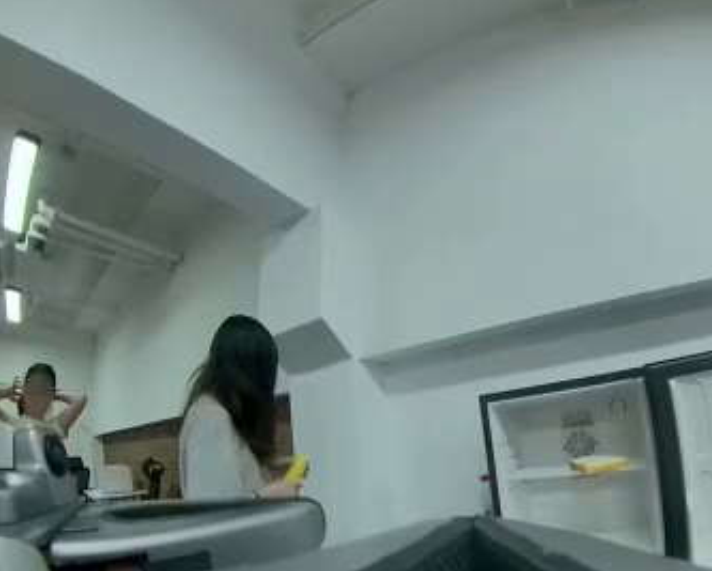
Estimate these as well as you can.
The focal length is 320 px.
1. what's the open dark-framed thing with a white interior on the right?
looks like a fridge or freezer
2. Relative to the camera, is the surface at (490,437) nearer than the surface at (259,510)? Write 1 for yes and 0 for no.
0
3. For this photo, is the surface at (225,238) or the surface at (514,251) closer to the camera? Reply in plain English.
The closer one is the surface at (514,251).
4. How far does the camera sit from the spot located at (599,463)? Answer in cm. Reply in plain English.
The spot located at (599,463) sits about 47.6 centimeters away.
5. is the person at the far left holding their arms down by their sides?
no, they're raised to the head
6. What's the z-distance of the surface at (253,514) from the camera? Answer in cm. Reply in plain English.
Looks like 11.4 centimeters.
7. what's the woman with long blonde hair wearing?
her hair is dark, and she's in a light top
